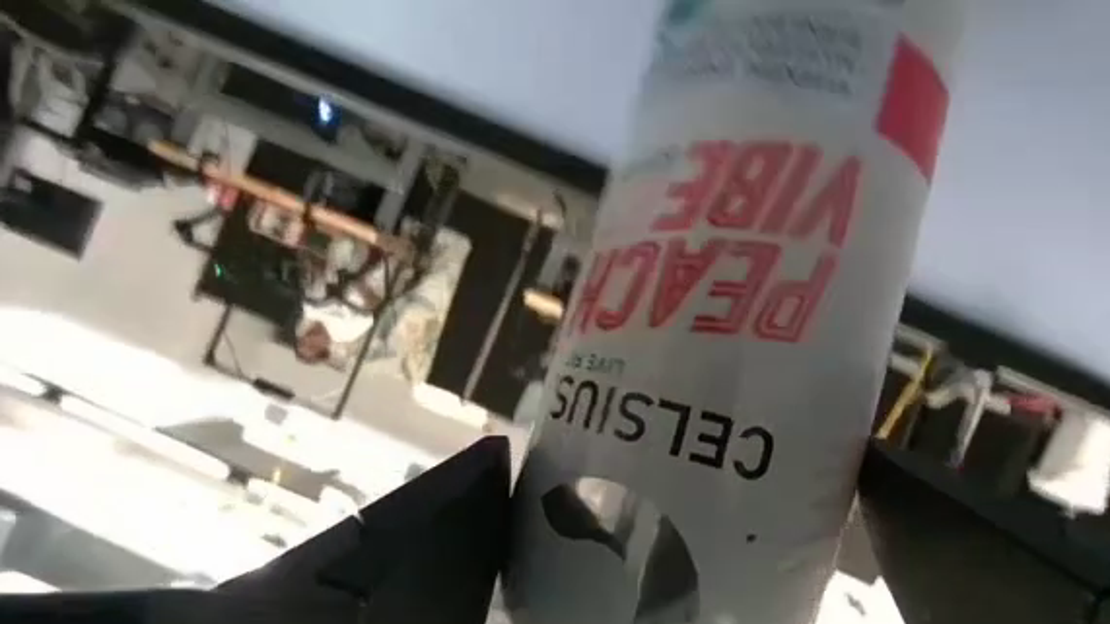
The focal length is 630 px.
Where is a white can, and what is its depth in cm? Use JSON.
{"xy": [720, 366], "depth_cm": 9.2}
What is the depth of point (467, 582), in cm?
8.5
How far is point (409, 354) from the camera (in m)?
3.02
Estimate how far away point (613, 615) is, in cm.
9.1
